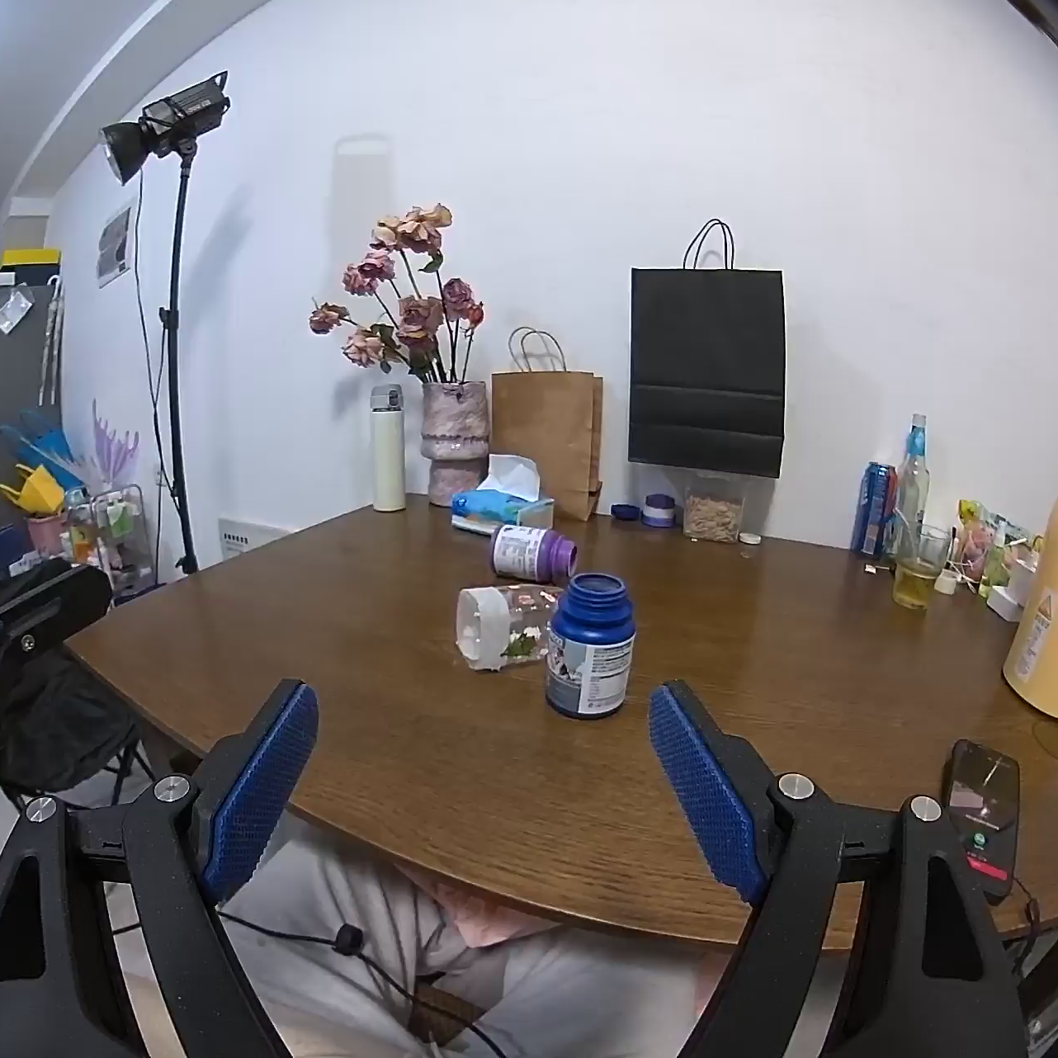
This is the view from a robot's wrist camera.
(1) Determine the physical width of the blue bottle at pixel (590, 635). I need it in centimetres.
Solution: 6.1 centimetres
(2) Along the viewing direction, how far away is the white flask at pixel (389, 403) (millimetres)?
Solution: 881 millimetres
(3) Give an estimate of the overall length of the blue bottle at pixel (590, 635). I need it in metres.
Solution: 0.107 metres
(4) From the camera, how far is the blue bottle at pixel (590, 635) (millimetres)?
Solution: 340 millimetres
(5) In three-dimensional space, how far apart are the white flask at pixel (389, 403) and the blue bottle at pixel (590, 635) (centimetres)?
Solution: 67.3 centimetres
